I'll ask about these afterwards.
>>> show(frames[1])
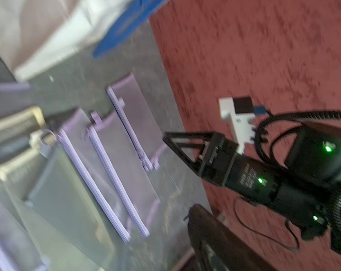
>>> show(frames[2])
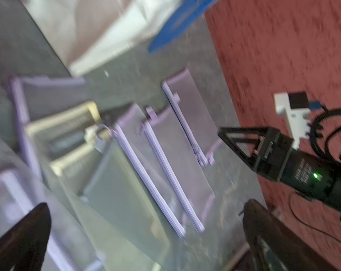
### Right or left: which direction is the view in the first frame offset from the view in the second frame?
Right

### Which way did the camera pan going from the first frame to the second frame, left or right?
Left

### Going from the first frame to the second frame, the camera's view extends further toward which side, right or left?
Left

